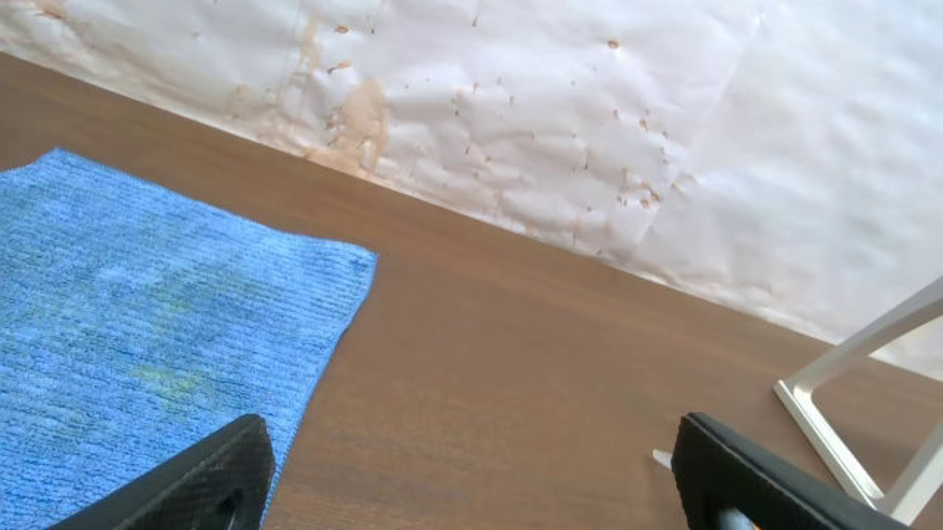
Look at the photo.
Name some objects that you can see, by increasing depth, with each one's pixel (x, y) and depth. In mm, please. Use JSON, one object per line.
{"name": "blue towel", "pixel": [139, 320], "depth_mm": 302}
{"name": "white plastic piece", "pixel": [895, 323], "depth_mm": 413}

